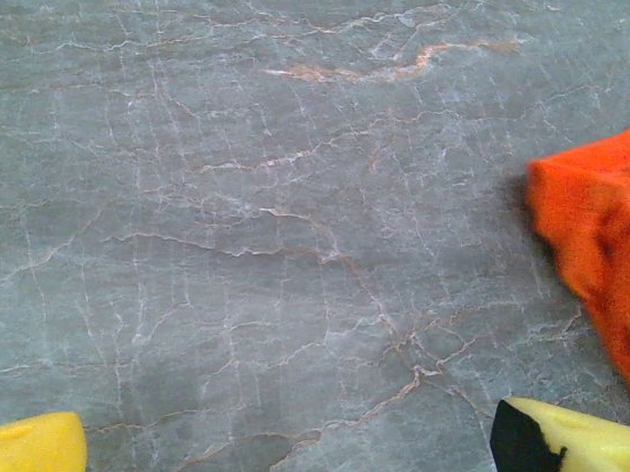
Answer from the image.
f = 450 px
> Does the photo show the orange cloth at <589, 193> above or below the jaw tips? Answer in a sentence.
The orange cloth at <589, 193> appears above the jaw tips in the photo.
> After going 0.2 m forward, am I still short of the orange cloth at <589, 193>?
No.
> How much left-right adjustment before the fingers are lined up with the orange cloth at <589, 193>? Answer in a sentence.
The left/right gap between the gripper fingers and the orange cloth at <589, 193> measures 149 mm to the right.
